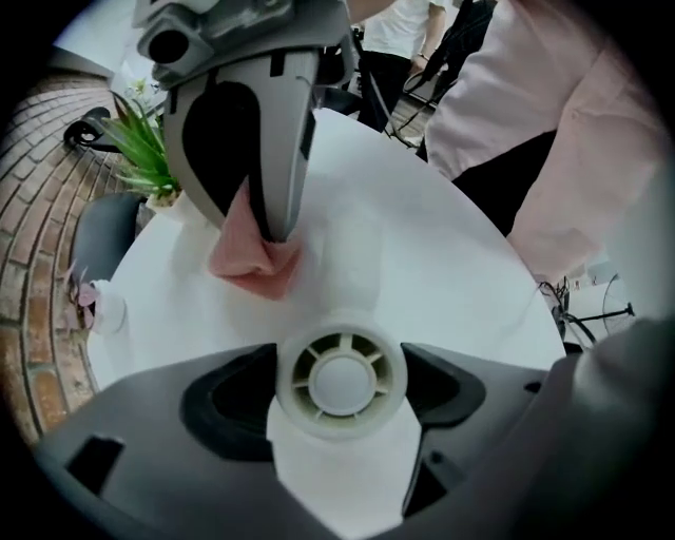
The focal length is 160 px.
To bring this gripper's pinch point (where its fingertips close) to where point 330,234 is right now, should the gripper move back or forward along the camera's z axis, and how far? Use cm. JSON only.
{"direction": "forward", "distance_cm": 2.2}

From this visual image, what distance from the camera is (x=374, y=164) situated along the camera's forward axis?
16.1 cm

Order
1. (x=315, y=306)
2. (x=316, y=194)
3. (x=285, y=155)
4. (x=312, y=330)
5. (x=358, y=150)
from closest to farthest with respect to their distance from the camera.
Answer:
1. (x=285, y=155)
2. (x=312, y=330)
3. (x=315, y=306)
4. (x=316, y=194)
5. (x=358, y=150)

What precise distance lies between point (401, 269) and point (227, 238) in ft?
0.410

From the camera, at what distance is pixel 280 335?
0.108 metres

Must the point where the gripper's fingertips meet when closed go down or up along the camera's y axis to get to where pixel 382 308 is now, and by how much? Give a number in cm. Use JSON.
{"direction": "up", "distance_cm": 2.2}

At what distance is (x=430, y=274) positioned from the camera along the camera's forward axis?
13.0 centimetres

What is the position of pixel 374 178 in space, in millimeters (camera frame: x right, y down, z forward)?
(39, -95, 154)

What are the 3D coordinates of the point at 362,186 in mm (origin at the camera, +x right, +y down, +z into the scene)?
(24, -83, 149)

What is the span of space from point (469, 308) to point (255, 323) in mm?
189

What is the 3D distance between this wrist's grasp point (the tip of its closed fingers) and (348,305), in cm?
2.6

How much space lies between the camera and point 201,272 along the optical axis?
114 mm

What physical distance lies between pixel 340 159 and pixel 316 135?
0.188ft

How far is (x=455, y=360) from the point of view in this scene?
0.067 metres

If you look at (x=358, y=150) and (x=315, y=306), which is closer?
(x=315, y=306)

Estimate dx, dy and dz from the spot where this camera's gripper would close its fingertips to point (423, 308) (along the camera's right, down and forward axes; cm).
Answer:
(6.3, -1.9, 1.1)

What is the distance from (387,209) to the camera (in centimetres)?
14.4

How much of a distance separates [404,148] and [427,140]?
0.364 ft

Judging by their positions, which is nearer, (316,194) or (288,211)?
(288,211)

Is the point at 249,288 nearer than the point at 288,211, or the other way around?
the point at 288,211

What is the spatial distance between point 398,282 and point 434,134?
11.27 inches

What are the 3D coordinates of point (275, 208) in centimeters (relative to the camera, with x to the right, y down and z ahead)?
(-3.2, -3.1, 7.6)

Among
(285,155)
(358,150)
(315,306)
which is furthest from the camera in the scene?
(358,150)

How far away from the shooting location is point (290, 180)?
69 mm

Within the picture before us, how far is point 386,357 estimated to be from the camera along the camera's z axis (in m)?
0.086

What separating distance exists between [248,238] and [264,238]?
0.011 metres

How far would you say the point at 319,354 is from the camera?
0.088 metres
